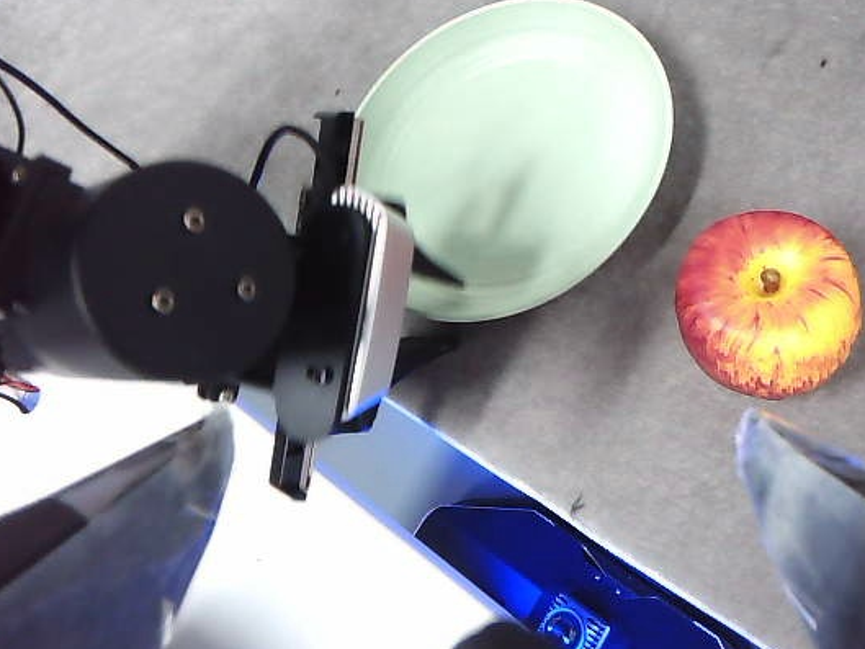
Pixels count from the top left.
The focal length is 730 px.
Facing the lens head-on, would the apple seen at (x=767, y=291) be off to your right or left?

left

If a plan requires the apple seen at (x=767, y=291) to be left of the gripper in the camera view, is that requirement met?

no

